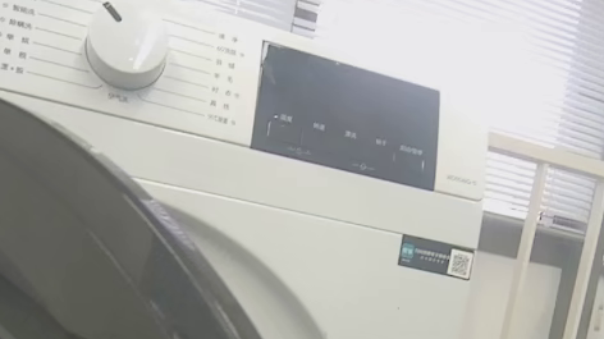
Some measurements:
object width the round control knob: 2.0 inches
